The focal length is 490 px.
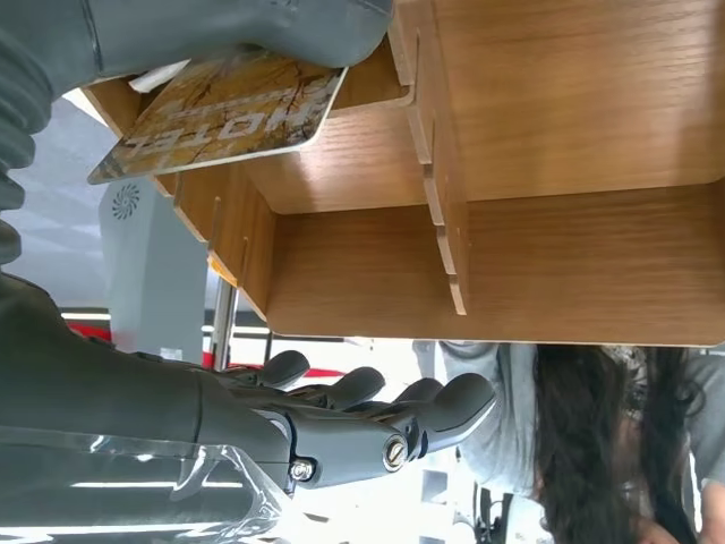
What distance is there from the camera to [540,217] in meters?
0.205

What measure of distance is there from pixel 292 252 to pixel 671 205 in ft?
0.528

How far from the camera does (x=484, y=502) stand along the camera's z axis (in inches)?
71.17

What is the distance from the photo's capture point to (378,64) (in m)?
0.132

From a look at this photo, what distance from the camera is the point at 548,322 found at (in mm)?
193

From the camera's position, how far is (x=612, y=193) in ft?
0.648

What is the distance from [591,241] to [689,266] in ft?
0.111

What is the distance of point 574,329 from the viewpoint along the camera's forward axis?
0.621 ft

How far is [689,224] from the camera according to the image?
18.5 centimetres

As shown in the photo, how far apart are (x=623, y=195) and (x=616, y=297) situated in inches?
1.63

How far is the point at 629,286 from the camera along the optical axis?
187 millimetres

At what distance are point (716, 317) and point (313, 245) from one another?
0.538 ft

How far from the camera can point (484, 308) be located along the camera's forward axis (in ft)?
0.663

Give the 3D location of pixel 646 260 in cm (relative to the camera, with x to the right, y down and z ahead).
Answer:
(10.7, -0.4, 18.7)

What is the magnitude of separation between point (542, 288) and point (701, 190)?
0.068 m

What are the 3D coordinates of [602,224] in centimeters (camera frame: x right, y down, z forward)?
(9.4, -1.9, 19.6)

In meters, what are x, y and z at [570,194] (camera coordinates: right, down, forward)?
(0.085, -0.032, 0.203)

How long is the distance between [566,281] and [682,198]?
0.171ft
